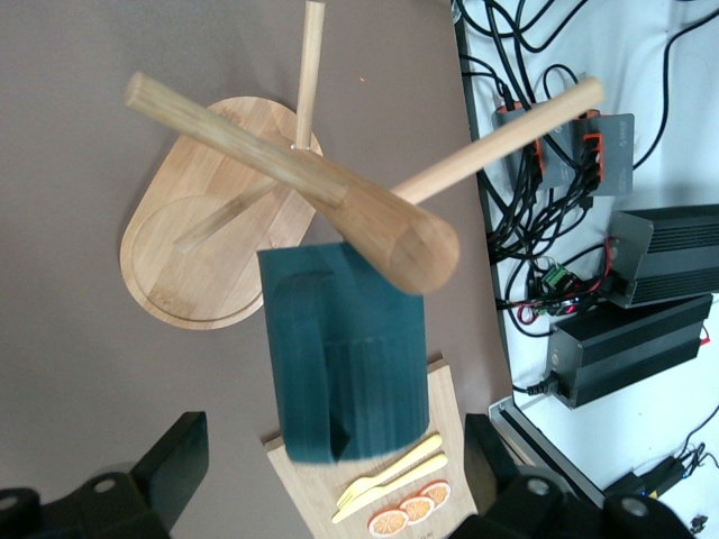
In the gripper's own frame, what is the left/right and up/down move toward the thick central post near (382,219)? In cm, please. 1.6 centimetres to the right / 8.2 centimetres up
Straight-line distance, gripper fingertips to the cup near (346,354)? In cm, please. 3.2 centimetres
camera to the thick central post near (382,219) distance pls
In cm, please. 13.6 centimetres
